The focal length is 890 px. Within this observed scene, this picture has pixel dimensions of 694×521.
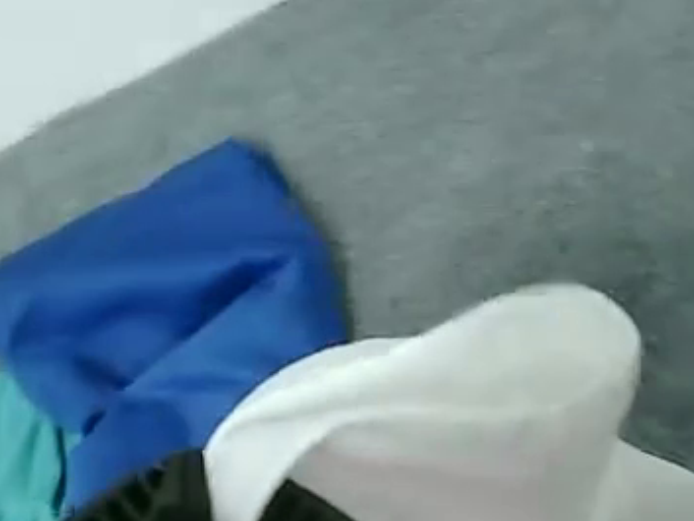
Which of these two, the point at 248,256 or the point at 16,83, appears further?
the point at 16,83

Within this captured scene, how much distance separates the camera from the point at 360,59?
1.446 ft

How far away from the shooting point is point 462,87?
416mm

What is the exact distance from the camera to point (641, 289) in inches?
13.74

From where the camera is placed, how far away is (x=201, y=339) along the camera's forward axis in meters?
0.335

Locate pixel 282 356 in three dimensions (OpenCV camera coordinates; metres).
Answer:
(-0.024, 0.036, 0.334)

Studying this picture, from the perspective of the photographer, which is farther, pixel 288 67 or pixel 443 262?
pixel 288 67

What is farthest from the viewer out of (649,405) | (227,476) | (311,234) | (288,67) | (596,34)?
(288,67)

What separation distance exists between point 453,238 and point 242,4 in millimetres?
181

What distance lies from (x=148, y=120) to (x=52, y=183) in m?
0.061

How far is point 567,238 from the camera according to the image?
36.7 cm

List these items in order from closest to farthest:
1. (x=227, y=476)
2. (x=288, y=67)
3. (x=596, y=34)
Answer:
(x=227, y=476)
(x=596, y=34)
(x=288, y=67)

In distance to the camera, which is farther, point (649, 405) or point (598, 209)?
point (598, 209)

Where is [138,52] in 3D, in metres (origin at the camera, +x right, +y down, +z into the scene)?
(-0.110, -0.110, 0.469)

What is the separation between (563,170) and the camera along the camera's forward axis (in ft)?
1.254

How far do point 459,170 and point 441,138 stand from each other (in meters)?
0.019

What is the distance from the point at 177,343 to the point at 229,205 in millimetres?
66

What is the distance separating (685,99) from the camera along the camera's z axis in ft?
1.256

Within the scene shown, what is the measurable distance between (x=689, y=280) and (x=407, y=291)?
105 mm

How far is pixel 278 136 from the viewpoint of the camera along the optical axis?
433 millimetres

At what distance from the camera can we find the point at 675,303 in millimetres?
343

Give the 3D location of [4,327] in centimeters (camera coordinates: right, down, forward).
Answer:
(-13.6, 2.6, 34.2)
